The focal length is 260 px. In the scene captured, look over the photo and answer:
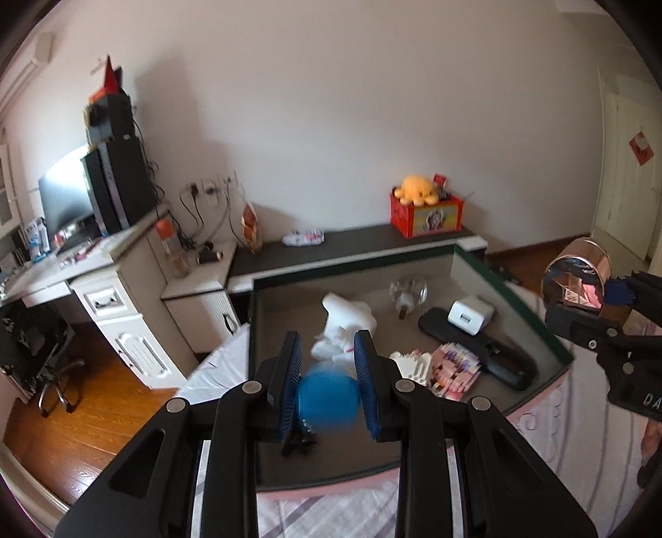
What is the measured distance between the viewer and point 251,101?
2.932 ft

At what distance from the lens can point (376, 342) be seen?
260 millimetres

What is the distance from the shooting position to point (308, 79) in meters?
0.881

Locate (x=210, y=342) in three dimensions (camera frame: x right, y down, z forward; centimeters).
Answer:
(-52.4, 31.9, 105.2)

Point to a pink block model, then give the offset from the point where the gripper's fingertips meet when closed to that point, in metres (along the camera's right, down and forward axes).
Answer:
(451,368), offset (0.111, 0.049, 0.061)

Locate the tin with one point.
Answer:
(579, 277)

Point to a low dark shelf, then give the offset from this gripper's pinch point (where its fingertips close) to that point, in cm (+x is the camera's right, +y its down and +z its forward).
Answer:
[356,242], offset (14.0, -16.8, 99.8)

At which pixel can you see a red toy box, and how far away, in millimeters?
(426, 213), 1068 millimeters

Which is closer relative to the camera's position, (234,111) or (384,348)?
(384,348)

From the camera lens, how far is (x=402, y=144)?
3.587ft

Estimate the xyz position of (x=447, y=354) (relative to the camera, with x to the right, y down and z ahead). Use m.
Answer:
(0.113, 0.075, 0.207)

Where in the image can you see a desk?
[104,257]

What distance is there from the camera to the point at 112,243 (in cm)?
66.0

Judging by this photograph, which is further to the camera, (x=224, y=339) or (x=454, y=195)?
(x=454, y=195)

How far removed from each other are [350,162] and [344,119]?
0.684 ft

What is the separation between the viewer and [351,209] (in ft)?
4.037

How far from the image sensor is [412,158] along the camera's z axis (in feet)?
3.725

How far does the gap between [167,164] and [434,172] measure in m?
1.339

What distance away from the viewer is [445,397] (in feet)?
0.591

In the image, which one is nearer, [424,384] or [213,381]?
[424,384]

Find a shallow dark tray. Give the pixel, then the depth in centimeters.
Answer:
(513, 298), 22.0 centimeters

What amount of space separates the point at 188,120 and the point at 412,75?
1.070 metres

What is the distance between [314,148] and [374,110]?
34.1 cm
